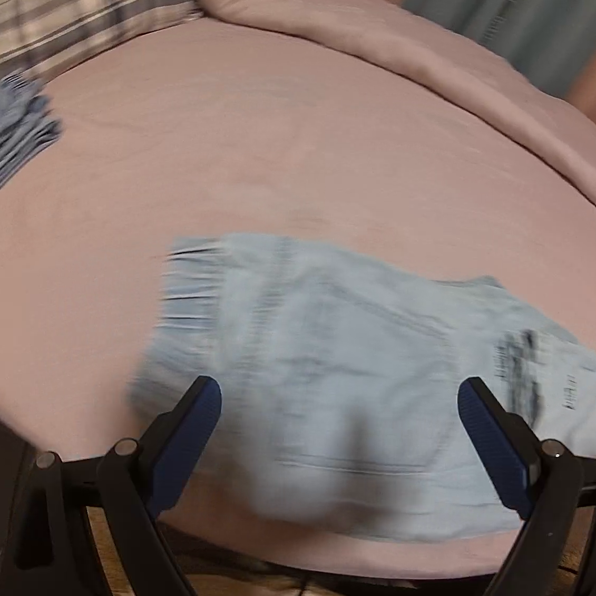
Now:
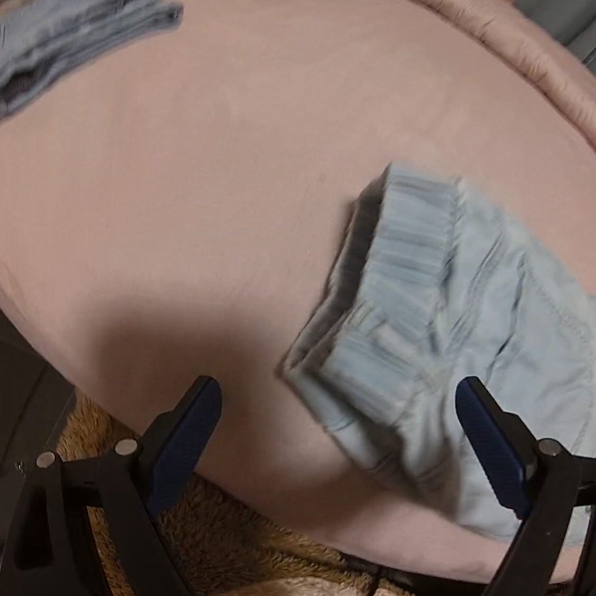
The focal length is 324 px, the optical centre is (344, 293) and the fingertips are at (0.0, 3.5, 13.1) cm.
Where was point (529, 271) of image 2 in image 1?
[335, 286]
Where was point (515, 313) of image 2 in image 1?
[315, 334]
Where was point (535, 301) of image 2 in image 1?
[349, 312]
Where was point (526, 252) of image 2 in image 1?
[330, 270]
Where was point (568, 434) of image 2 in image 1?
[428, 434]
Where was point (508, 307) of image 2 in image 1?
[305, 330]
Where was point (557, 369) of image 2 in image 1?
[402, 368]
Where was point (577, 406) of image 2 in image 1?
[433, 401]
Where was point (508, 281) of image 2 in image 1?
[303, 306]
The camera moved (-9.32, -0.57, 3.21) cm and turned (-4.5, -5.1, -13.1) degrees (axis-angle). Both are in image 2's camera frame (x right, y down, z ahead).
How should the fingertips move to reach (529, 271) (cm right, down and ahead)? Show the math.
In image 1: (335, 286)
Lens distortion: too large to triangulate
Estimated depth: about 16.5 cm
Right of the camera: about 10.7 cm
Down from the camera: about -1.2 cm
Offset = (right, down, depth) - fingertips = (10.7, -1.2, 16.5) - (0.0, 3.5, 13.1) = (10.7, -4.7, 3.4) cm
Between the fingers? no
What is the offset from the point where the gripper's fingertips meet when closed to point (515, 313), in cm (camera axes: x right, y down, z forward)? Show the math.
In image 1: (315, 334)
Lens distortion: too large to triangulate
Estimated depth: about 15.5 cm
Right of the camera: about 9.1 cm
Down from the camera: about 1.1 cm
Offset = (right, down, depth) - fingertips = (9.1, 1.1, 15.5) - (0.0, 3.5, 13.1) = (9.1, -2.4, 2.4) cm
Between the fingers? no
